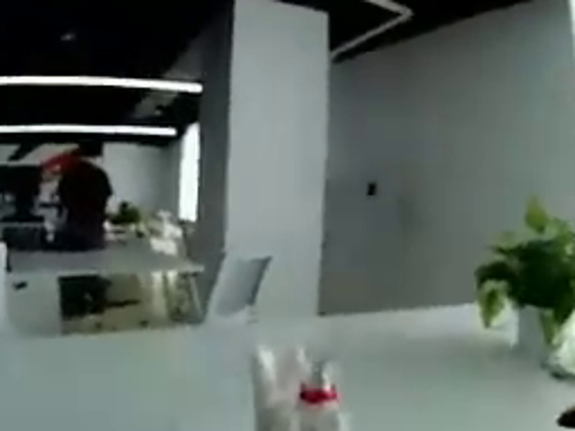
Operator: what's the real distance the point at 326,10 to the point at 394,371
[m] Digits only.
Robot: 3.17
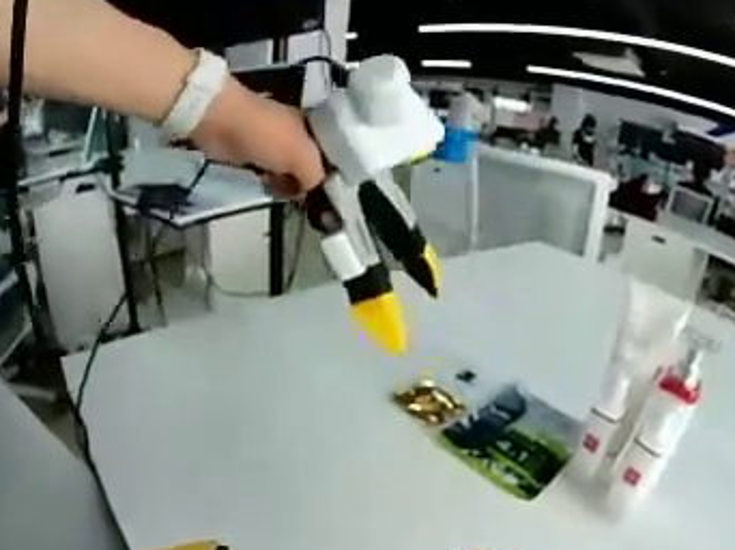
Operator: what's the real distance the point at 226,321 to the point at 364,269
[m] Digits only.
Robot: 0.36
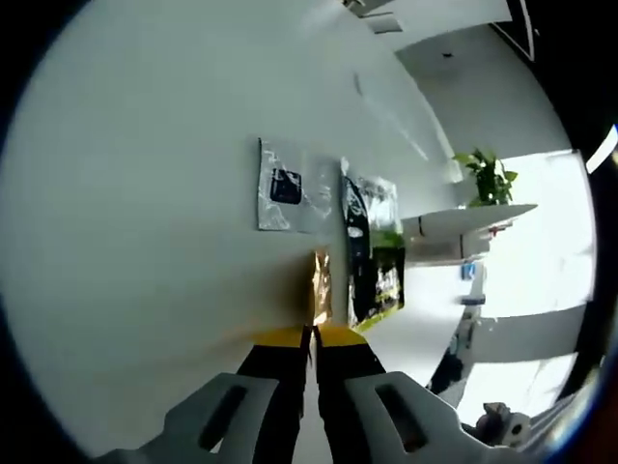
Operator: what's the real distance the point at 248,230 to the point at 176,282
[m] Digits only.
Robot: 0.05
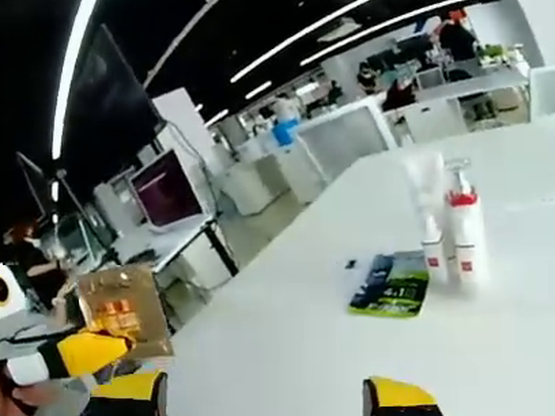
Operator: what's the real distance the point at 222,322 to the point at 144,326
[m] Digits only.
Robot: 0.41
